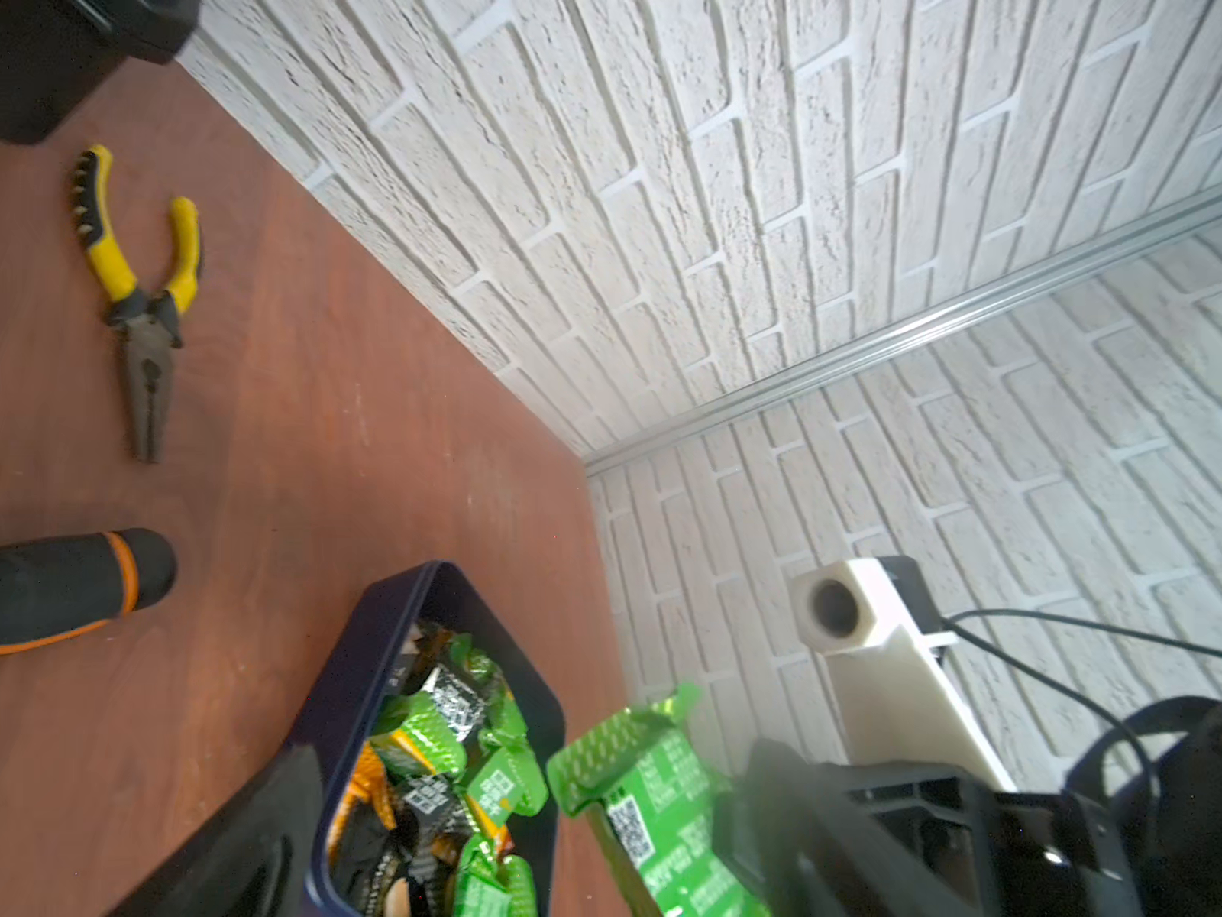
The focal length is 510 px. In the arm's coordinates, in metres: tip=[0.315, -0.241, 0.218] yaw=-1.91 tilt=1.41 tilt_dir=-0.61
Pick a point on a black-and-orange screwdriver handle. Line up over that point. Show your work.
Black-and-orange screwdriver handle: at (21, 597)
Where the gripper would land: (3, 874)
Error right in the picture ≈ -0.049 m (measured parallel to the ground, though from here the point appears right of the landing spot)
Error up in the picture ≈ 0.061 m
Picture right, in the arm's axes = (cos(yaw), sin(yaw)) = (cos(-1.91), sin(-1.91)) = (-0.333, -0.943)
Picture up, in the arm's axes = (-sin(yaw), cos(yaw)) = (0.943, -0.333)
Move = error right · picture right + error up · picture up = -0.049 · (-0.333, -0.943) + 0.061 · (0.943, -0.333) = (0.074, 0.026) m
Goal = tip + move = (0.315, -0.241) + (0.074, 0.026) = (0.389, -0.215) m
Distance to move = √(0.074² + 0.026²) = 0.078 m
Lined up before moving (within 0.02 m)? 0.078 ≥ 0.02, so no
